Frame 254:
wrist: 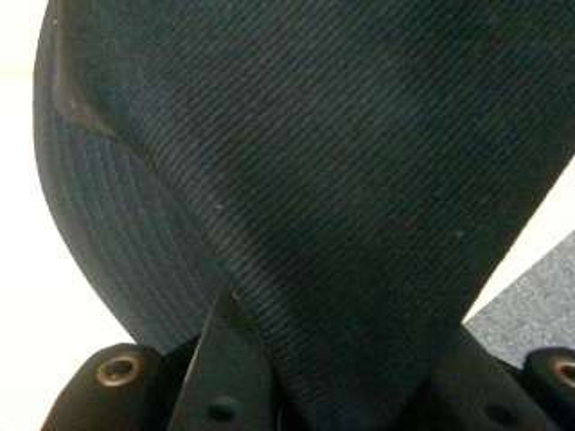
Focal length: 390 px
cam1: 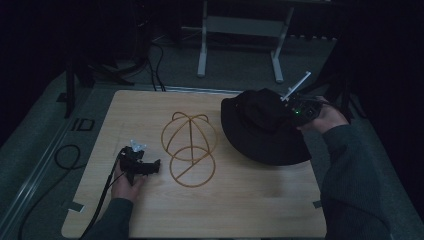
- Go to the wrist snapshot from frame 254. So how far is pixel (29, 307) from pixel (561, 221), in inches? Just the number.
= 17.4
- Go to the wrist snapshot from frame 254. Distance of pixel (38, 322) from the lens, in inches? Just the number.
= 11.5
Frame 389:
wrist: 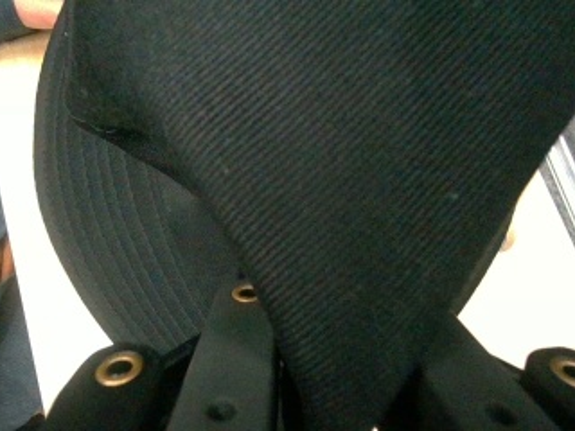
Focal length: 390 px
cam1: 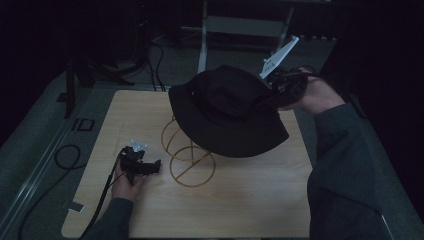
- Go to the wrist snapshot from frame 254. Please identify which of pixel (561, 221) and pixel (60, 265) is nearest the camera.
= pixel (60, 265)
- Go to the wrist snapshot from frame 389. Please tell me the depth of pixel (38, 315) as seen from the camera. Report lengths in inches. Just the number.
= 15.0
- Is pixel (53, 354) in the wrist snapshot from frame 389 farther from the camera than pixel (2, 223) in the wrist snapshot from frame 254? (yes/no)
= yes
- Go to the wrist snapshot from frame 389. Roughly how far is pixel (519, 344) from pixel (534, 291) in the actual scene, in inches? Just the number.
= 2.5
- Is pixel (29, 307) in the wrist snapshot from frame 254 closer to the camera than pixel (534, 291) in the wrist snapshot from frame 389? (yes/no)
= yes
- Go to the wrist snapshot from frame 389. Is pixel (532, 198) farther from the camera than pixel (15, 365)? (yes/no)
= yes
